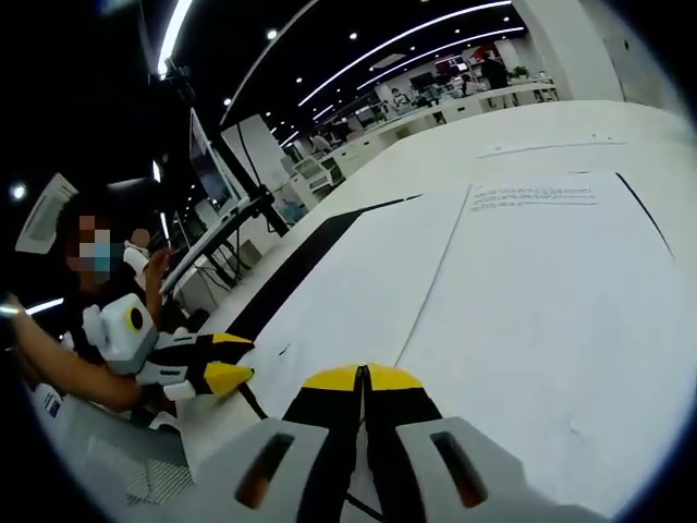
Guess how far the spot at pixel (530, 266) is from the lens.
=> 0.112 metres
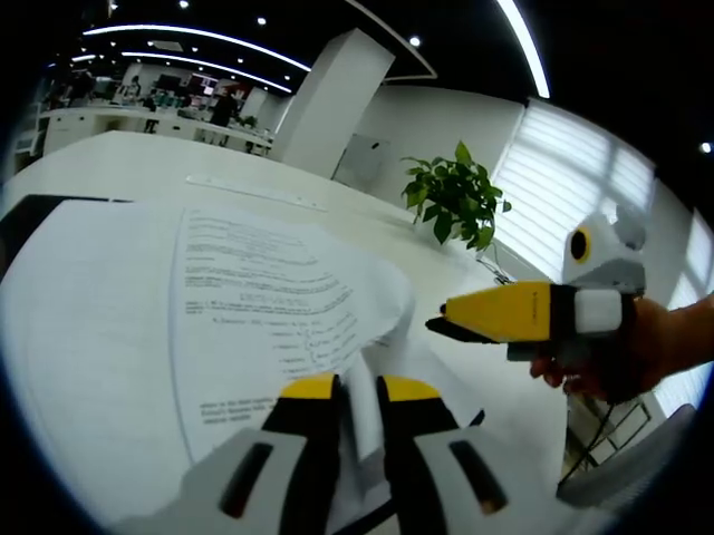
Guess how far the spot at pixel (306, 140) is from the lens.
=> 2.381 metres
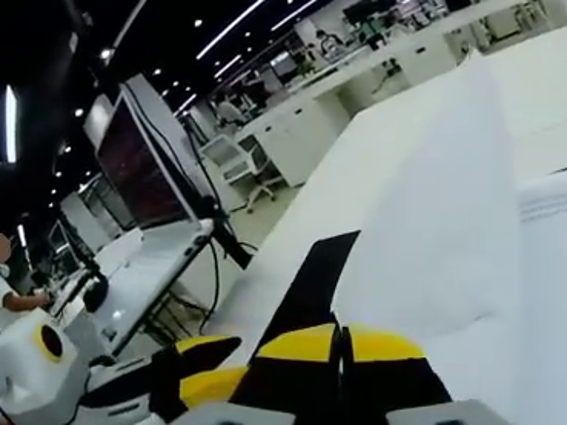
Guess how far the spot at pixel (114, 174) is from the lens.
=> 0.641 metres
